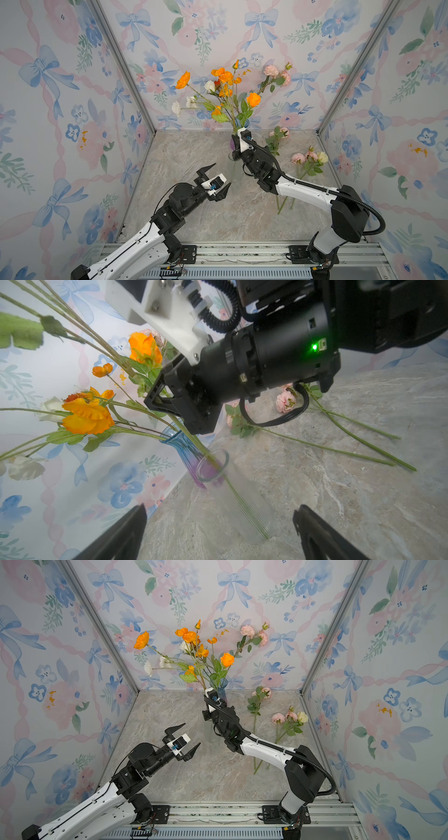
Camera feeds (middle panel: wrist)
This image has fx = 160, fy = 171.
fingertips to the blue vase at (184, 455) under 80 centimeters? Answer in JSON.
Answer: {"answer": true}
